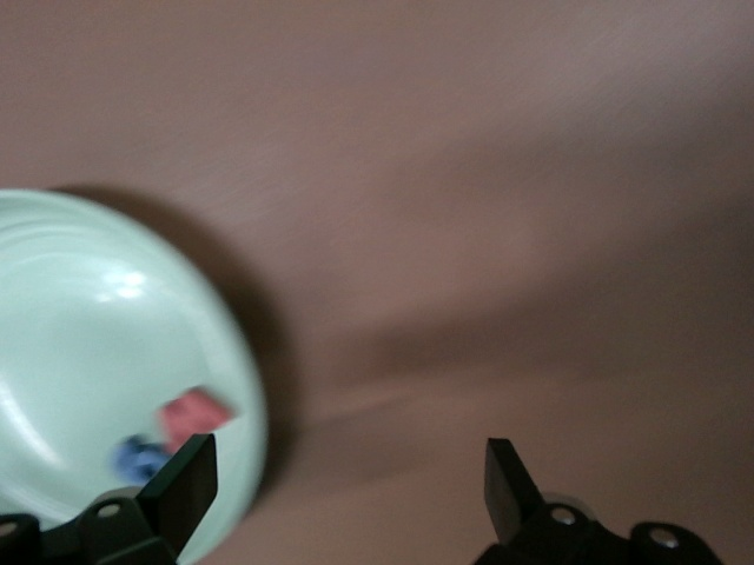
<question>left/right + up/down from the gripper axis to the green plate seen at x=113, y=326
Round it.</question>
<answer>12cm left / 4cm up</answer>
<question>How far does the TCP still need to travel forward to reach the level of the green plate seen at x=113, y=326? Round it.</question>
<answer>6cm</answer>
